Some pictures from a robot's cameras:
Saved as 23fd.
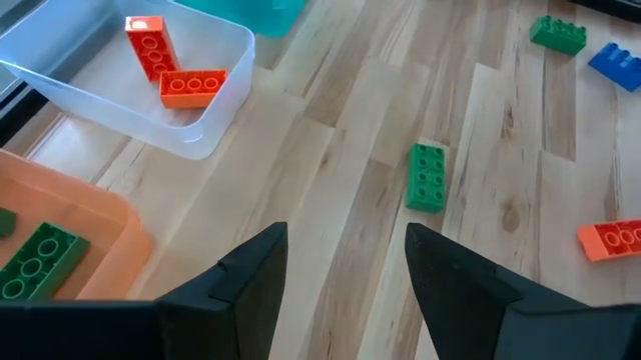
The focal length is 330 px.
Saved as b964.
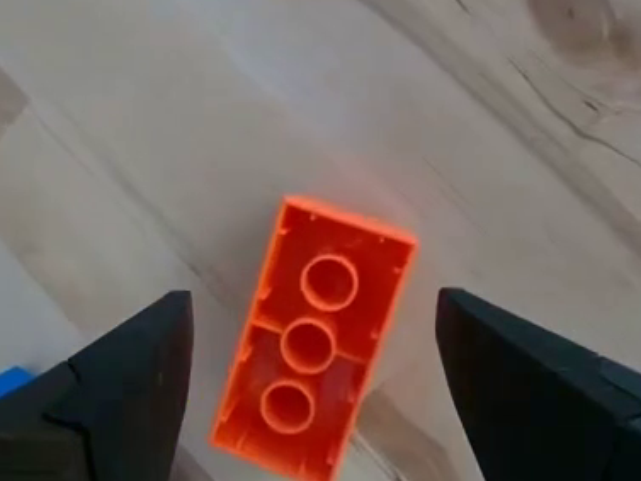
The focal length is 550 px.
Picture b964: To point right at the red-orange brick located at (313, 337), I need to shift 0.000 m to the left and 0.016 m down.
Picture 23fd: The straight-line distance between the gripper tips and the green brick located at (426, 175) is 0.217 m.
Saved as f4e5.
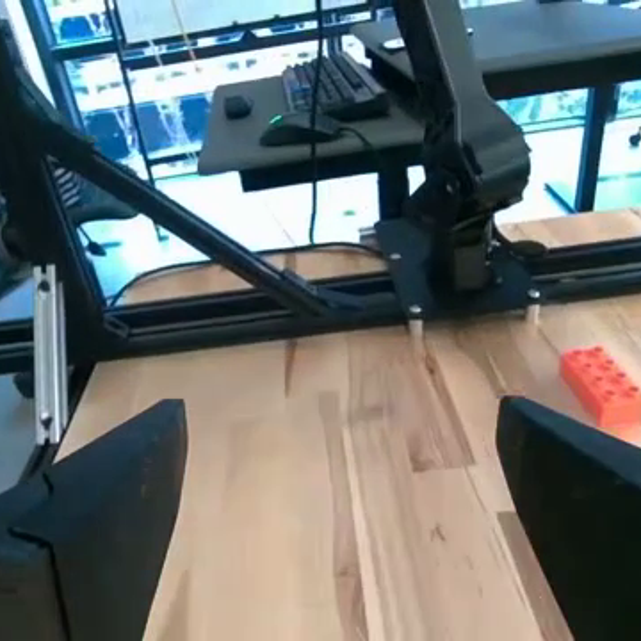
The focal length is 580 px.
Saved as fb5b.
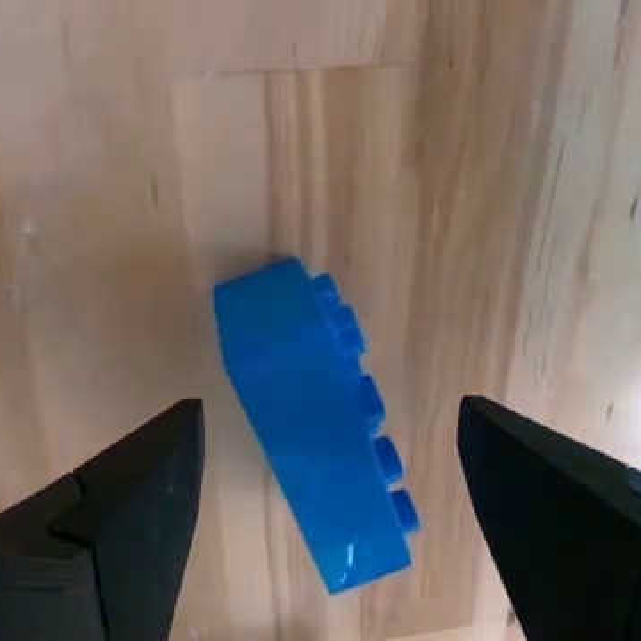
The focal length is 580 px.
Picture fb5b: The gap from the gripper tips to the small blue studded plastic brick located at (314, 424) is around 0.008 m.
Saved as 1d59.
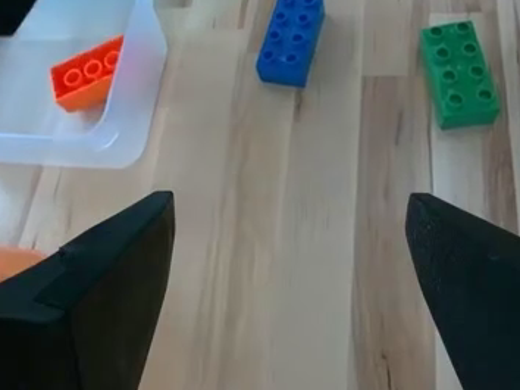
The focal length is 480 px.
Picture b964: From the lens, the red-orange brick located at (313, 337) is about 0.129 m away.
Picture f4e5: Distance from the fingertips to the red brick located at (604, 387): 0.369 m.
